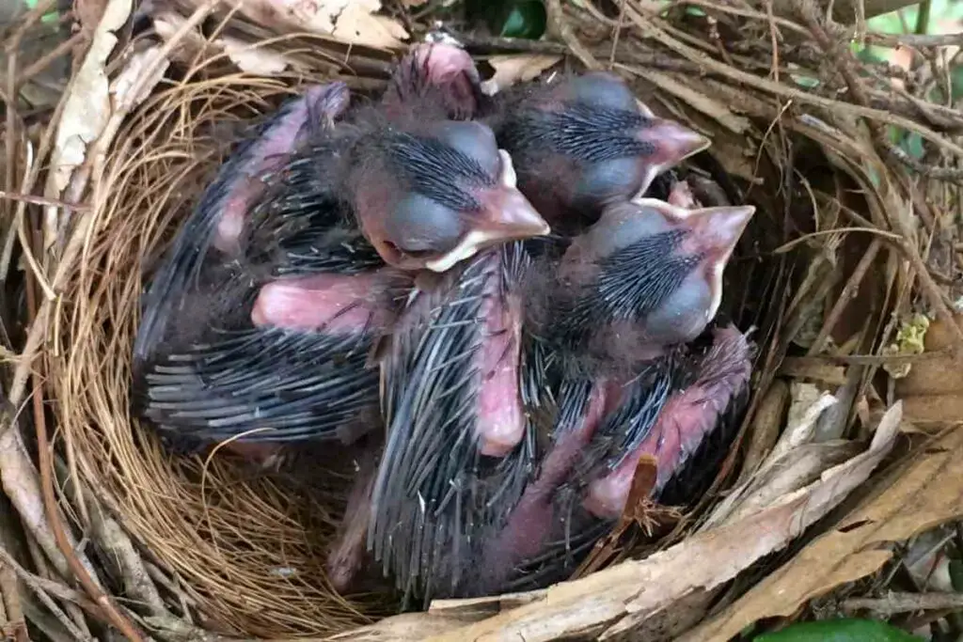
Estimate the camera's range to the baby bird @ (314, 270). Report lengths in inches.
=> 7.8 inches
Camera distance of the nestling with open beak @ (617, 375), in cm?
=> 19.1 centimeters
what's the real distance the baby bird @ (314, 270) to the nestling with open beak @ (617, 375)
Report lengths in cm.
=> 4.5 centimeters
